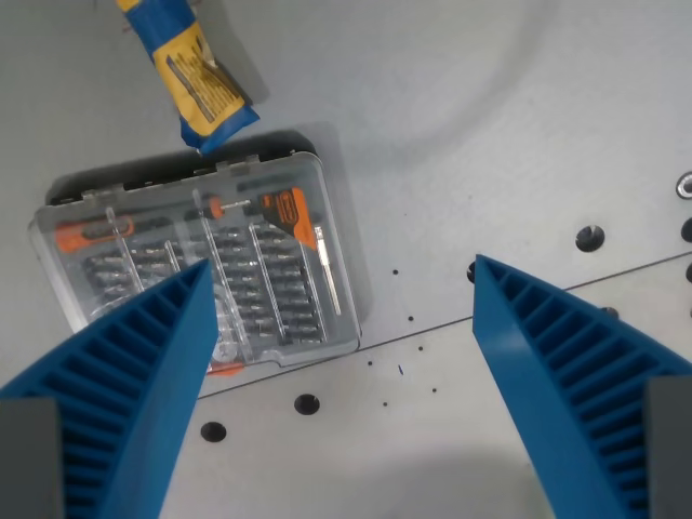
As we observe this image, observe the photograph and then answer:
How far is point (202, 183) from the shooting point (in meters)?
0.373

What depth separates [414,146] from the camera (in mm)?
383

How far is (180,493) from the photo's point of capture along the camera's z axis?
49.1 cm

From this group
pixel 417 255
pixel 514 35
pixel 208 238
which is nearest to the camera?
pixel 514 35

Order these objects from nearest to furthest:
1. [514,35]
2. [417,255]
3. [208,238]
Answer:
1. [514,35]
2. [208,238]
3. [417,255]

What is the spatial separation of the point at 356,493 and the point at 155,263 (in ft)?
0.773

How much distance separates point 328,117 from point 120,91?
0.116 m

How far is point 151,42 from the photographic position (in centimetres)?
32.6

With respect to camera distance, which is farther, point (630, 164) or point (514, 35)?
point (630, 164)

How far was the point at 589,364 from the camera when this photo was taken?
0.113m

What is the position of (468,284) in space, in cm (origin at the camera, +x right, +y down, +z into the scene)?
(7.7, 1.2, 42.2)

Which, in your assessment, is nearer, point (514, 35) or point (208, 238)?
point (514, 35)

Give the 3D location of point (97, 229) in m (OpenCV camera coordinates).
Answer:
(-0.144, -0.021, 0.378)

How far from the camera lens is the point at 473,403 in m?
0.462

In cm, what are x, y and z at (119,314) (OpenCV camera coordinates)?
(-4.2, 0.9, 12.1)

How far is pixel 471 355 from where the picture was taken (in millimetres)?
445

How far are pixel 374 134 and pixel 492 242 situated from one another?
10.2 centimetres

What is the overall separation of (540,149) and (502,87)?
4.4cm

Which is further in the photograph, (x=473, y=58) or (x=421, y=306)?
(x=421, y=306)

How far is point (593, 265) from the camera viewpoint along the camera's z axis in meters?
0.419

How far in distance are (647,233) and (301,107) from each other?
8.94 inches

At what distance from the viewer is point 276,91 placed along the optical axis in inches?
14.50

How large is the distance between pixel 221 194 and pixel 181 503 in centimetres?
25.6
